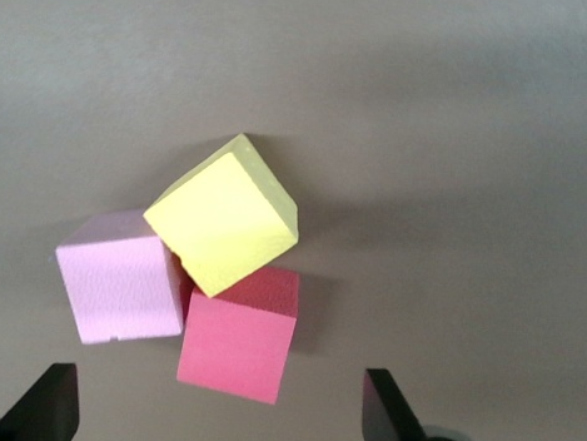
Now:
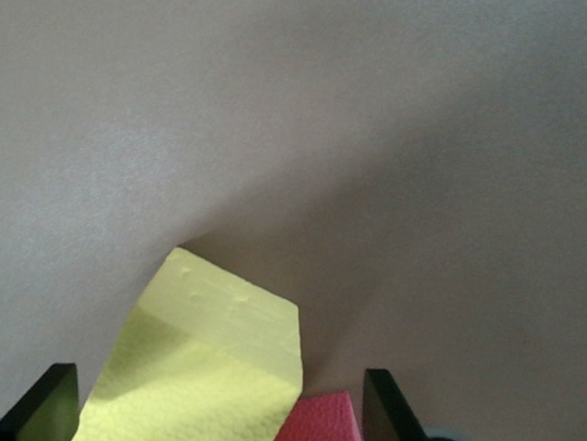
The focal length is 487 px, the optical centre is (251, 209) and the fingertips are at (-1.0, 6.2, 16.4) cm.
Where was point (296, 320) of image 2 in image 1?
[296, 212]
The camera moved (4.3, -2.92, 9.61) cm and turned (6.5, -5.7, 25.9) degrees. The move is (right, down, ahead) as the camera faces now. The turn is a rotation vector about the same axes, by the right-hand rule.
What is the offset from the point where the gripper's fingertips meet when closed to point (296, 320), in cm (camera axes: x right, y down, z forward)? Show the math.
Same point in image 1: (296, 212)
Lens distortion: small
Without the rotation = (296, 212) rotated by (-6.5, 5.7, -25.9) degrees = (353, 235)
Shift in y = 235 - 320 = -85 px
Pixels from centre = 235 - 209 = 26 px
Depth = (focal length * move down - pixels from centre * move ahead) / shift = (487 * (-2.92) - 26 * 9.61) / (-85) = (-1422.04 - 249.86) / (-85) = -1671.9 / (-85) = 19.7 cm
Right of the camera = (x - centre x) * depth / focal length = (296 - 251) * 19.7 / 487 = 1.8 cm
Down from the camera = (y - centre y) * depth / focal length = (320 - 209) * 19.7 / 487 = 4.5 cm
From the fingertips = (right, down, depth) - fingertips = (1.8, 4.5, 19.7) - (-1.0, 6.2, 16.4) = (2.8, -1.7, 3.3) cm
Would the fingertips close on that exact spot? no
